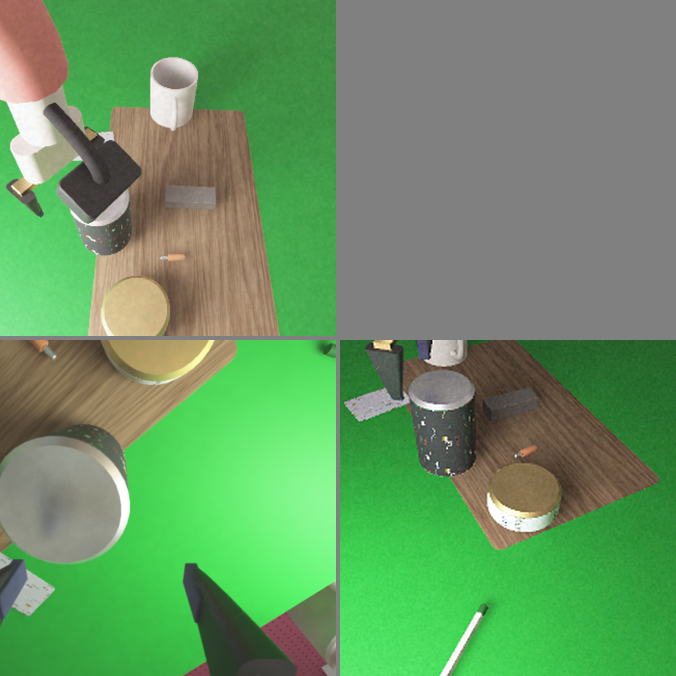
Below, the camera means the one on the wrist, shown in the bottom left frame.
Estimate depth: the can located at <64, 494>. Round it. I'd say 12 centimeters.
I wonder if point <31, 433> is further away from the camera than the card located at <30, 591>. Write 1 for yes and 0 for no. 0
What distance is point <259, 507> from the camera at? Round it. Roughly 27 centimeters from the viewpoint.
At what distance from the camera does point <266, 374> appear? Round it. 23 centimeters.
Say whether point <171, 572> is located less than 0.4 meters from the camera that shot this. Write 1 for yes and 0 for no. 1
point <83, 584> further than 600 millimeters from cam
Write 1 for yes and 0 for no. 0
